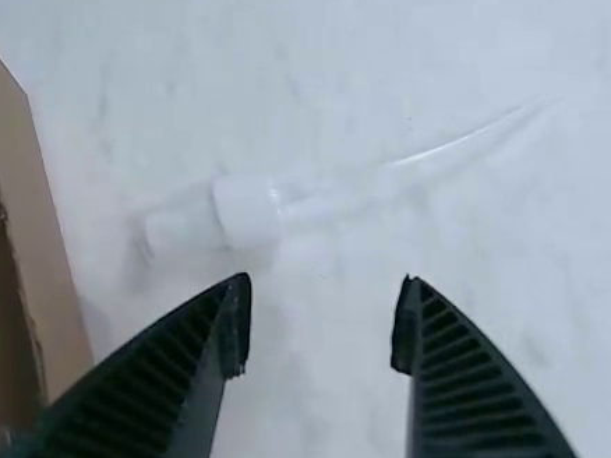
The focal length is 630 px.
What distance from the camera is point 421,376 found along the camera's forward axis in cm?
10.7

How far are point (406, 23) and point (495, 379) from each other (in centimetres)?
16.7

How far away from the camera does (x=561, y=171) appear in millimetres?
211

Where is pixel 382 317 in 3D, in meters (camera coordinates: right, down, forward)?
(0.024, 0.027, 0.193)

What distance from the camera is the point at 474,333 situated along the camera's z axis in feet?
0.380

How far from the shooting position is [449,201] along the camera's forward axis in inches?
8.17

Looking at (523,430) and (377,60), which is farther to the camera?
(377,60)

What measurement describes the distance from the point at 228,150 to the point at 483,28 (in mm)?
105

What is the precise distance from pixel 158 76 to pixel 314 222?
81 mm

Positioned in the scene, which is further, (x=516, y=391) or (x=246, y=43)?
(x=246, y=43)

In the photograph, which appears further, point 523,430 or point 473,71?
point 473,71

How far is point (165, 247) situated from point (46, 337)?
0.060 m

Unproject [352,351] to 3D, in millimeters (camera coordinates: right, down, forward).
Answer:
(14, 37, 189)

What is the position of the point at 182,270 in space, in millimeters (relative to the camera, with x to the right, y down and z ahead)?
(-39, 13, 199)

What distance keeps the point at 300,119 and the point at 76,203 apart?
0.267 feet

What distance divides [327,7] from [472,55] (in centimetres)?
5.7

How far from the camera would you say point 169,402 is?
98 mm

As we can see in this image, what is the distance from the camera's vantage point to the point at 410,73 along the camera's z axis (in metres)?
0.227

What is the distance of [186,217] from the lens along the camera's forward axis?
20.5 cm

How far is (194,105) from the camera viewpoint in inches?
8.79

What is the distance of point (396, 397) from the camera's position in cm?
18.4
